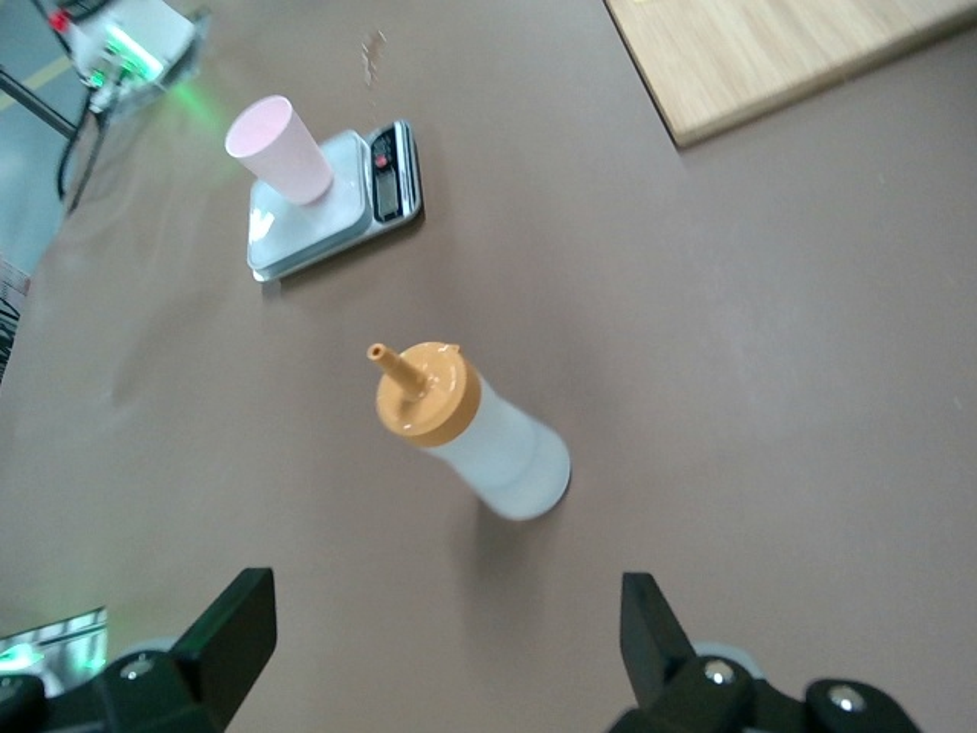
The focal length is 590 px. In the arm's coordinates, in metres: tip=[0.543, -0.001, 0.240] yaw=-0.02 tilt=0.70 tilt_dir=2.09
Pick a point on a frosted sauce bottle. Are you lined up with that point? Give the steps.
Frosted sauce bottle: at (435, 400)
Going straight down, the gripper lands at: (628, 625)
Offset right in the image: about -0.052 m
Offset up in the image: about 0.097 m
Image right, in the arm's axes = (cos(yaw), sin(yaw)) = (cos(-0.02), sin(-0.02)) = (1.000, -0.020)
Image up, in the arm's axes = (-sin(yaw), cos(yaw)) = (0.020, 1.000)
Move = offset right * image right + offset up * image up = -0.052 * (1.000, -0.020) + 0.097 * (0.020, 1.000) = (-0.050, 0.098) m
New position = tip + move = (0.543, -0.001) + (-0.050, 0.098) = (0.493, 0.097) m
Distance to move = sqrt((-0.050)^2 + 0.098^2) = 0.110 m
Lined up (within 0.02 m)? 0.110 >= 0.02, so no
